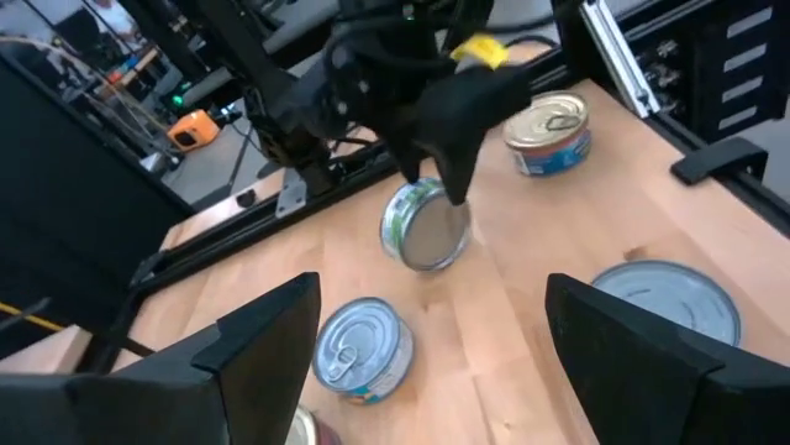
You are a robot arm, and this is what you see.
Let me know whether the gold-lidded tin at 547,131 exceeds 30mm in width.
Options: Yes | No
Yes

Which is closer to the camera if you compare the plain-lidded tin at 365,340 and the gold-lidded tin at 547,131?
Options: the gold-lidded tin | the plain-lidded tin
the plain-lidded tin

need width of the plain-lidded tin at 365,340
Options: 49mm | 81mm
81mm

how far is the gold-lidded tin at 547,131 from the plain-lidded tin at 365,340 in real life
Options: 263mm | 879mm | 393mm | 588mm
263mm

